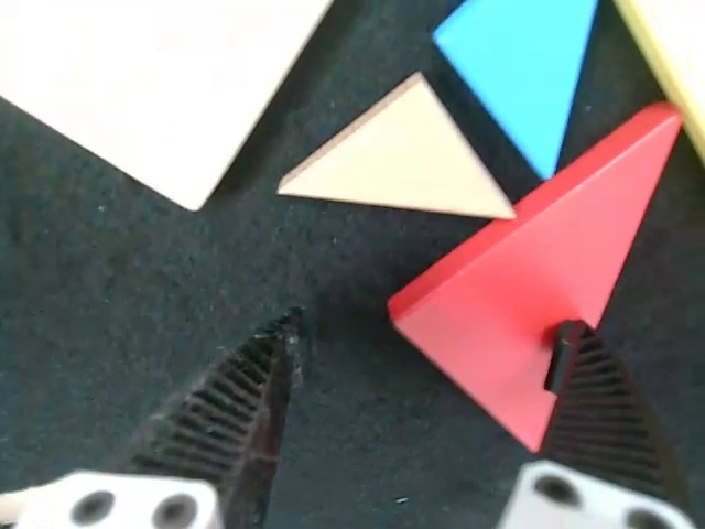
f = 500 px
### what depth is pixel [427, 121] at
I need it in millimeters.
around 93 mm

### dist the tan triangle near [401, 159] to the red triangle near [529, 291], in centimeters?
around 4.4 cm

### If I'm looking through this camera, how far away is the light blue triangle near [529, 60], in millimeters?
around 91 mm

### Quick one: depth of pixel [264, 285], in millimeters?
around 121 mm

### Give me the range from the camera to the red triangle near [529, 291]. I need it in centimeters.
around 11.4 cm

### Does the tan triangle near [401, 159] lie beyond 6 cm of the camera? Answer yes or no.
yes

